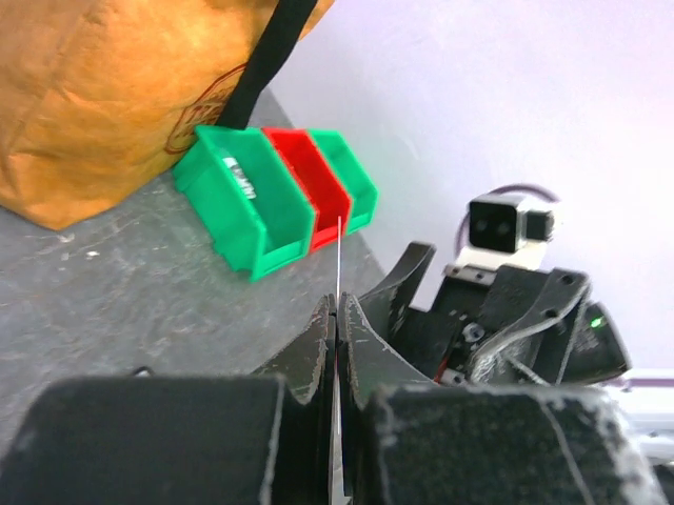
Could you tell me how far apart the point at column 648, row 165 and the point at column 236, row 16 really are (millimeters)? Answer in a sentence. Taking depth into account, the point at column 648, row 165 and the point at column 236, row 16 are 622 mm apart.
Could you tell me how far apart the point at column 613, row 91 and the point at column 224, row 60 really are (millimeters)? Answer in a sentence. Taking depth into account, the point at column 613, row 91 and the point at column 224, row 60 are 583 mm apart.
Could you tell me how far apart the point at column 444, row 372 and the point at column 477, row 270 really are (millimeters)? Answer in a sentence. Taking depth into account, the point at column 444, row 372 and the point at column 477, row 270 are 83 mm apart.
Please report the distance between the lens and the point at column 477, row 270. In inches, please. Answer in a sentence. From the lens, the point at column 477, row 270 is about 12.4 in away.
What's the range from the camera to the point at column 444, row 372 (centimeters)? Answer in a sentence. The point at column 444, row 372 lies at roughly 27.9 cm from the camera.
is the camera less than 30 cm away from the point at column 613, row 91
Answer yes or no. No
